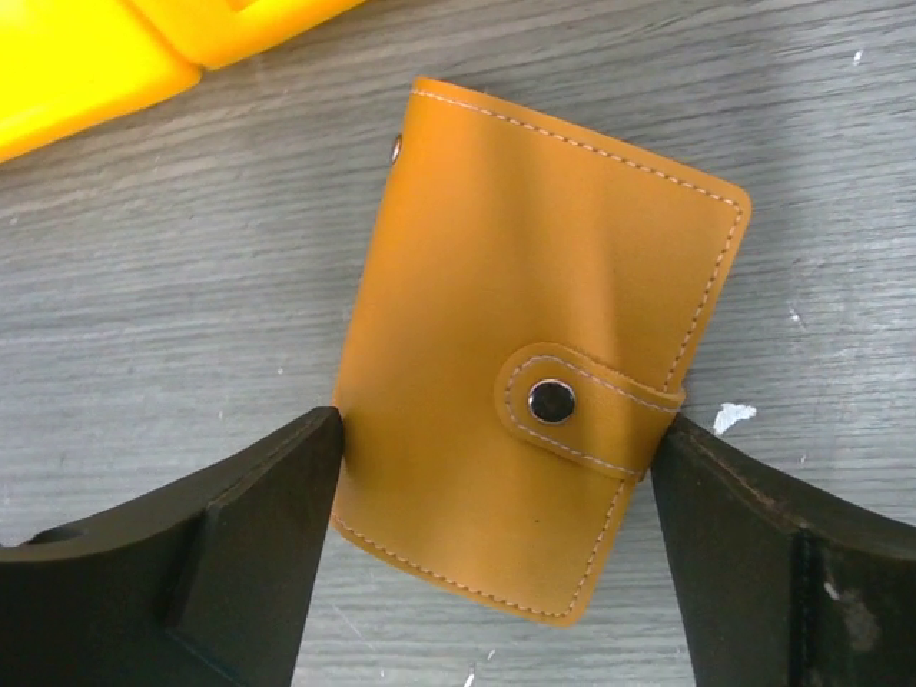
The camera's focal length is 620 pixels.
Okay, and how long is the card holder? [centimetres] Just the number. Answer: 10.0
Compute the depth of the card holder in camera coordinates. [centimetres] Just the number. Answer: 11.8
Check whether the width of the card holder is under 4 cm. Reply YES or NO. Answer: NO
